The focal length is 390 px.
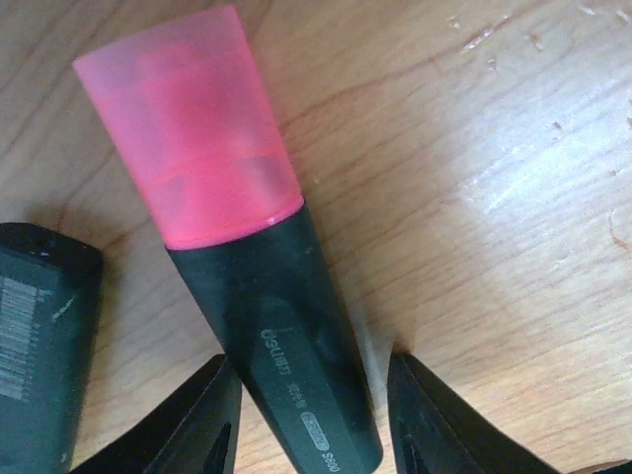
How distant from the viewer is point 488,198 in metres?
0.075

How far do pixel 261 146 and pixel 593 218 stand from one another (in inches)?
2.58

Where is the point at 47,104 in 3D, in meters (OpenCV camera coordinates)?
(-0.051, -0.026, 0.073)

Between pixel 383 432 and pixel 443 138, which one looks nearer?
pixel 443 138

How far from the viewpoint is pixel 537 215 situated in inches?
2.97

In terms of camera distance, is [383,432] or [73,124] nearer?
[73,124]

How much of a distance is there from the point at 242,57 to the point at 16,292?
0.064 m

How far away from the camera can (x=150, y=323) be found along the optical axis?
0.094 metres

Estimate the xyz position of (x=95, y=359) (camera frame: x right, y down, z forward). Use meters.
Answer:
(-0.057, 0.032, 0.100)

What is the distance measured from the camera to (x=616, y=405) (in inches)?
3.71

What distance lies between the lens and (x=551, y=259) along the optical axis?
79mm

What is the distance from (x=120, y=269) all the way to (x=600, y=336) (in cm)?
11.0

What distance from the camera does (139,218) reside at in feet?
0.269

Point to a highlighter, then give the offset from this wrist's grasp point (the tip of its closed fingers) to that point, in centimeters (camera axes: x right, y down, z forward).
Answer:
(267, 286), offset (-0.9, -2.6, -2.6)

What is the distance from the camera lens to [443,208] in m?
0.076

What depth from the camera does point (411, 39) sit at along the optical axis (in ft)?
0.210
